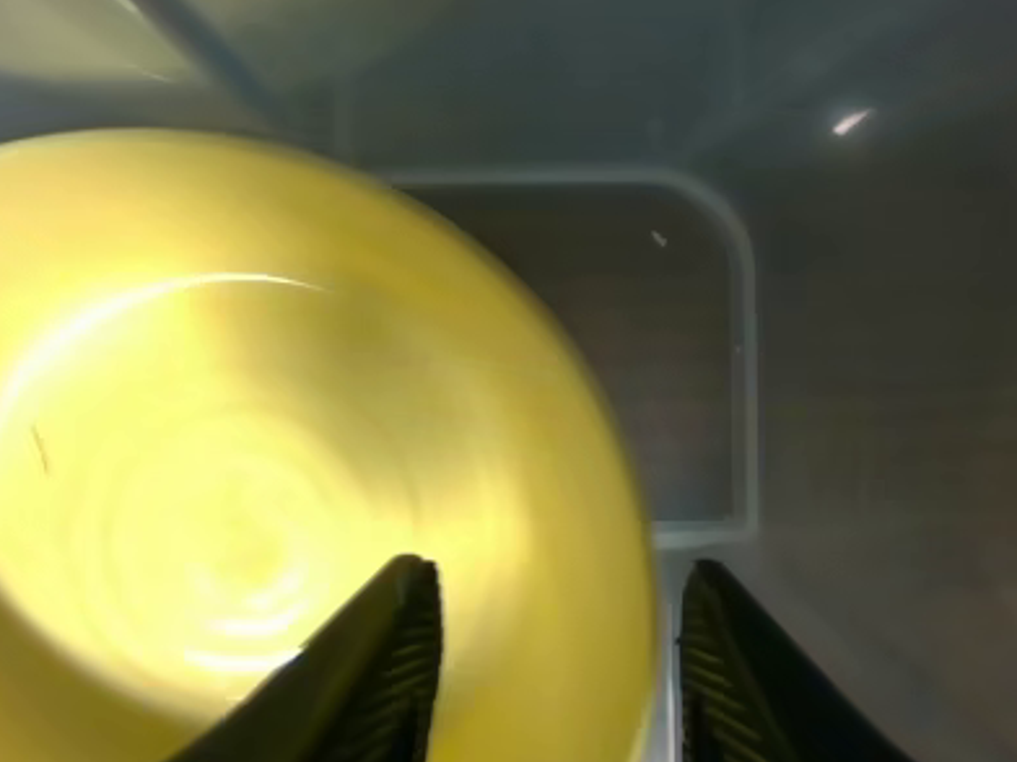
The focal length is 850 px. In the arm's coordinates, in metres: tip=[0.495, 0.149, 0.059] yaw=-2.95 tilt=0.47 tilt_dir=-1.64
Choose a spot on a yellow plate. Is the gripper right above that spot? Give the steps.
Yellow plate: at (146, 379)
Spot straight below the gripper: (506, 511)
Error right in the picture ≈ -0.060 m
Error up in the picture ≈ 0.026 m
Picture right, in the arm's axes = (cos(yaw), sin(yaw)) = (cos(-2.95), sin(-2.95)) = (-0.982, -0.190)
Picture up, in the arm's axes = (-sin(yaw), cos(yaw)) = (0.190, -0.982)
Move = error right × picture right + error up × picture up = -0.060 × (-0.982, -0.190) + 0.026 × (0.190, -0.982) = (0.064, -0.014) m
Goal = tip + move = (0.495, 0.149) + (0.064, -0.014) = (0.559, 0.135) m
Length of the move = √(0.064² + (-0.014)²) = 0.066 m
Lined up (within 0.02 m)? 0.066 ≥ 0.02, so no
